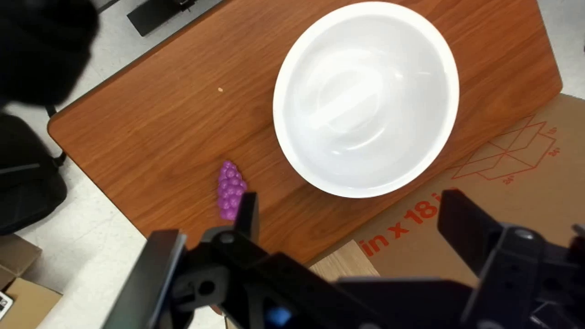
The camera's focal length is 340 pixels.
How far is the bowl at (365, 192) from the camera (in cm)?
37.3
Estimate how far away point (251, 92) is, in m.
0.395
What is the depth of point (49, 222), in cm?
126.7
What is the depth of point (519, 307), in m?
0.074
